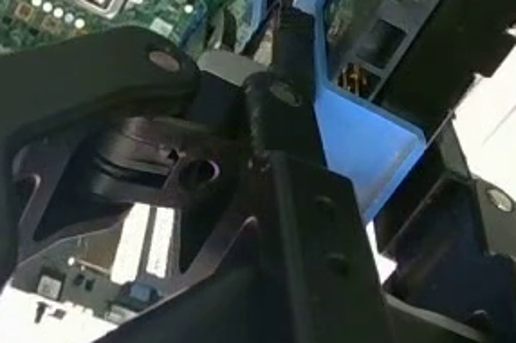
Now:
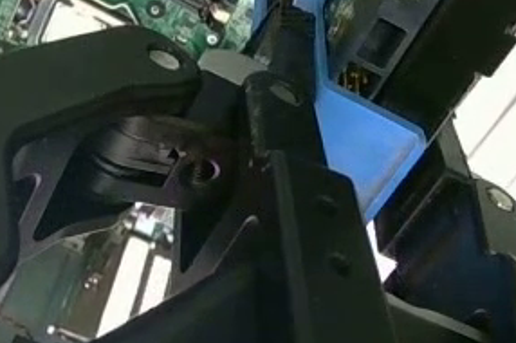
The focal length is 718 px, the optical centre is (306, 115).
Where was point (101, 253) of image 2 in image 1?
hidden
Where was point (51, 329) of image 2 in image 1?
[72, 260]
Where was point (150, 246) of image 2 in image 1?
hidden
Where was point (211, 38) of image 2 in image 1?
out of view
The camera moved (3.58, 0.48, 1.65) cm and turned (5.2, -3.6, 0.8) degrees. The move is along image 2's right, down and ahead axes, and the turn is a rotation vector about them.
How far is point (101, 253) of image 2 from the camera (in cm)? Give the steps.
Same point in image 1: hidden, so can't triangulate
Depth by eye: about 48.6 cm
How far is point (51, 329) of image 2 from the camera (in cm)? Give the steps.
Same point in image 1: (72, 260)
Lens distortion: small
Without the rotation = (72, 260) rotated by (-5.2, 3.6, -0.8) degrees = (119, 329)
Disparity in x = 119 - 51 = 68 px
Pixels from centre = 119 - 306 = -187 px
Depth = (focal length * move right - pixels from centre * move ahead) / disparity = (718 * 3.58 - (-187) * 1.65) / 68 = (2570.44 - (-308.55)) / 68 = 2878.99 / 68 = 42.3 cm
